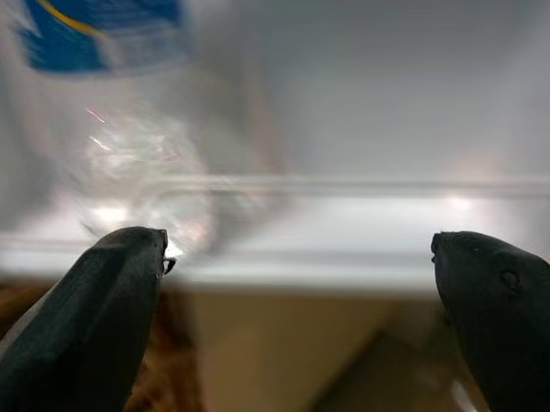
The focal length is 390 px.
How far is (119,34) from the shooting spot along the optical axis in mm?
141

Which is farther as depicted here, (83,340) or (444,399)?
(444,399)

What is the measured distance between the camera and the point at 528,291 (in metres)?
0.069

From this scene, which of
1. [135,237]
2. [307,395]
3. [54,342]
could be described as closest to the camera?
[54,342]

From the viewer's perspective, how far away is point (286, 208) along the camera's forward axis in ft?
0.718

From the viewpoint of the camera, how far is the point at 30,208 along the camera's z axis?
0.219 metres

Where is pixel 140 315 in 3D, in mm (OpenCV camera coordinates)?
(-27, 22, 80)

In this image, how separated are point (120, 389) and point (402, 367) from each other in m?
0.956

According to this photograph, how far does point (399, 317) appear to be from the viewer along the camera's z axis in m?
0.897

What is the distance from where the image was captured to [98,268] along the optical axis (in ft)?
0.230

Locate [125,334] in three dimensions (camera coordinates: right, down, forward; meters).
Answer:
(-0.028, 0.024, 0.073)

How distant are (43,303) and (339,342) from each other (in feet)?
2.723

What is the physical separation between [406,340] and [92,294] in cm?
95.4

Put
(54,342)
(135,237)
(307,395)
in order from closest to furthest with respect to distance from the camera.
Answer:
(54,342) < (135,237) < (307,395)

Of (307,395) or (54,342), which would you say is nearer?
(54,342)

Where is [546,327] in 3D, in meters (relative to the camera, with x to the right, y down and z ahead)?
(0.043, 0.019, 0.063)

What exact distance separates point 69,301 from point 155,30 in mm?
119

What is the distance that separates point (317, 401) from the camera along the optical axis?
0.859 metres

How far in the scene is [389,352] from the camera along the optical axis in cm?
90.7

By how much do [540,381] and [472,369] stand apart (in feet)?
0.064

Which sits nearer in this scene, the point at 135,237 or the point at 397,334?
the point at 135,237

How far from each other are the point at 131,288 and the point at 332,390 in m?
0.890

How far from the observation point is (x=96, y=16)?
5.33 inches
